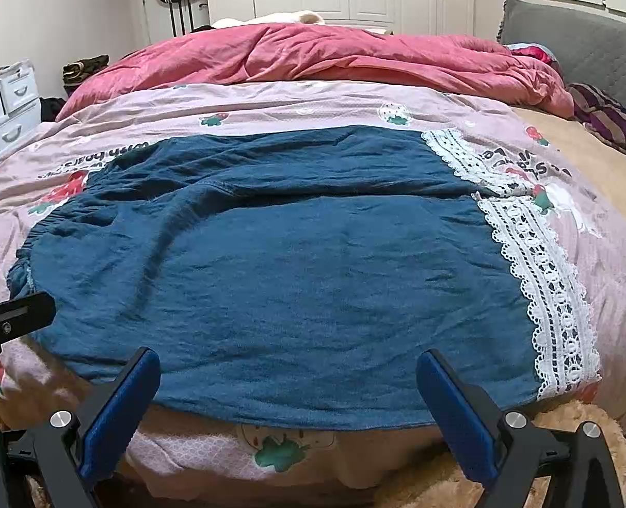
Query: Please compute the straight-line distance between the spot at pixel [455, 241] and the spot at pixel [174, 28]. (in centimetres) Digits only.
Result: 361.6
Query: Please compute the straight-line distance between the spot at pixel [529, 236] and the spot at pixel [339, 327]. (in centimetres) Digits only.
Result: 19.0
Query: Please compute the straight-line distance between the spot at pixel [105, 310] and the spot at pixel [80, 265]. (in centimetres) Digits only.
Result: 5.9
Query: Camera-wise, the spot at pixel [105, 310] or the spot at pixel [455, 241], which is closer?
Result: spot at pixel [105, 310]
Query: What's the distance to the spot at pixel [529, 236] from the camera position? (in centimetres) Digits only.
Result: 23.0
